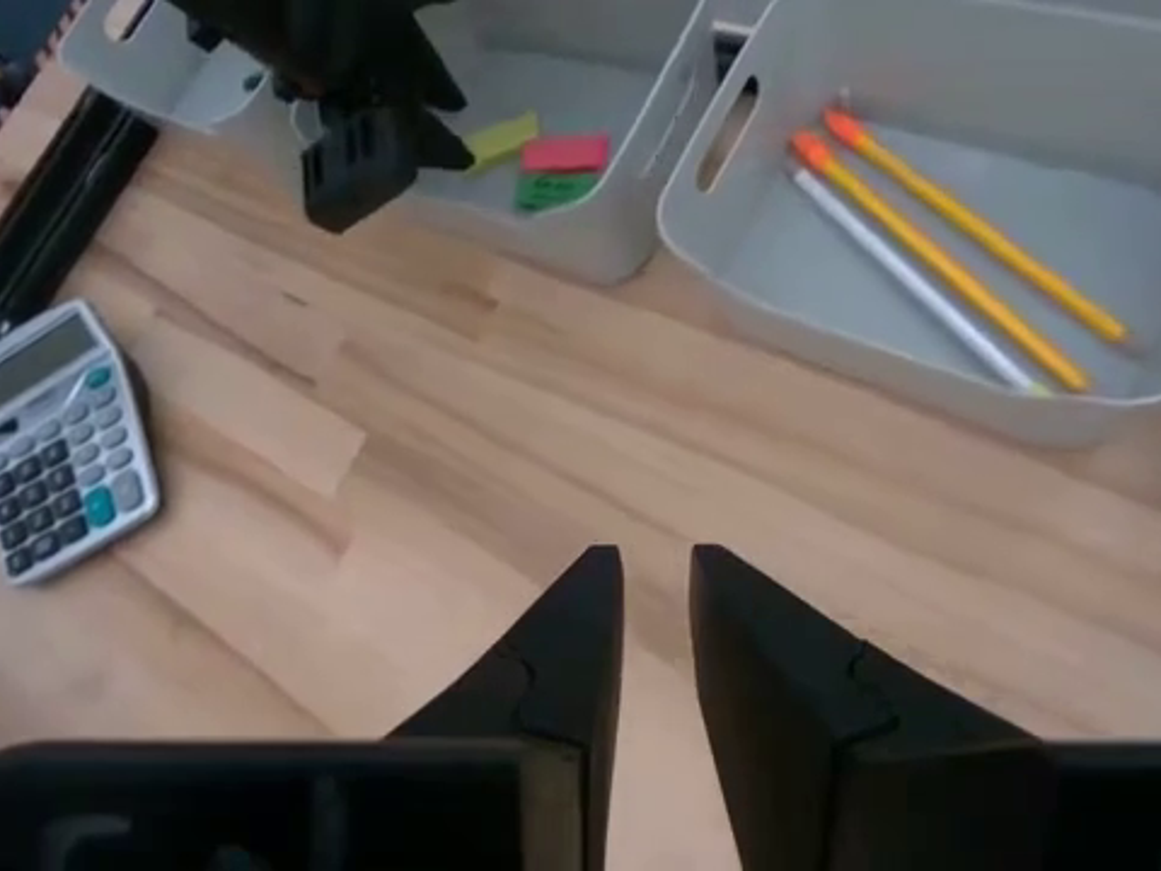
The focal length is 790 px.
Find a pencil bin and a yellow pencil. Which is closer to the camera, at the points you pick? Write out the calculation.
Pencil bin: pixel (1111, 129), depth ~ 31.5 cm
Yellow pencil: pixel (847, 129), depth ~ 37.7 cm
Comparison: 31.5 < 37.7
Closer to the camera: pencil bin
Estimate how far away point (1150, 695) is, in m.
0.281
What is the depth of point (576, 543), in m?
0.372
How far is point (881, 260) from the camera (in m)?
0.356
